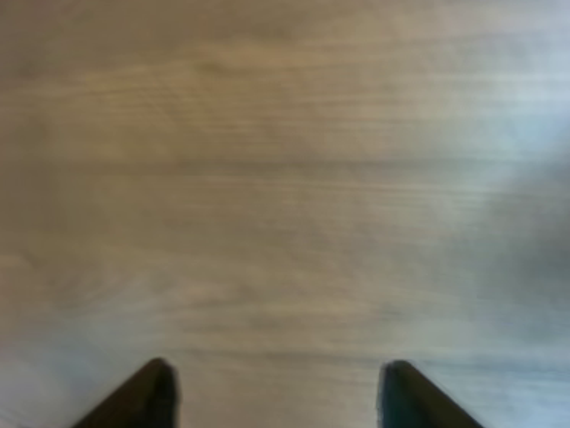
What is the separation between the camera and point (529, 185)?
0.783 ft

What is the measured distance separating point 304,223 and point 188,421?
19.8cm

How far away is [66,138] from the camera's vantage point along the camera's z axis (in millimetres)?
417

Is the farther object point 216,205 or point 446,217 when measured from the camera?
point 216,205

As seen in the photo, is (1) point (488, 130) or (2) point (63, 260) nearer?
(1) point (488, 130)

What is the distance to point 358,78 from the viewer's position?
0.275 m

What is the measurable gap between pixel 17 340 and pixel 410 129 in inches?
18.10

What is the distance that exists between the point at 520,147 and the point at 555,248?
5.1cm

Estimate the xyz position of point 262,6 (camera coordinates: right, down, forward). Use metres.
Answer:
(-0.014, -0.126, 0.299)

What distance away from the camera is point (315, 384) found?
0.323m

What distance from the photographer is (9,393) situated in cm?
53.6

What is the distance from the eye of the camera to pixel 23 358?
50.9 cm

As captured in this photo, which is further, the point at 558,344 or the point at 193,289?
the point at 193,289

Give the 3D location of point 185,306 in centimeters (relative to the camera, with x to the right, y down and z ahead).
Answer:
(-7.5, 6.9, 37.3)

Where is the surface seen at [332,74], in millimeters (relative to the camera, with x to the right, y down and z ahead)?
(27, -80, 282)

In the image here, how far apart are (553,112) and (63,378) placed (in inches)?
18.39

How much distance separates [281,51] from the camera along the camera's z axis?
297 mm

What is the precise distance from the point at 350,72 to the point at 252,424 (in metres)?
0.250

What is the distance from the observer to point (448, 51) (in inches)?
9.75

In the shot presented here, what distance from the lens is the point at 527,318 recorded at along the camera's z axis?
9.80 inches

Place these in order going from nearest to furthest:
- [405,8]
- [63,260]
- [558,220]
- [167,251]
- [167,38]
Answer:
1. [558,220]
2. [405,8]
3. [167,38]
4. [167,251]
5. [63,260]

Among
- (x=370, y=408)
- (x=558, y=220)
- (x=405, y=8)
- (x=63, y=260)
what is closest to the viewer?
(x=558, y=220)

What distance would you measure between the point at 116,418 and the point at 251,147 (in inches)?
10.30
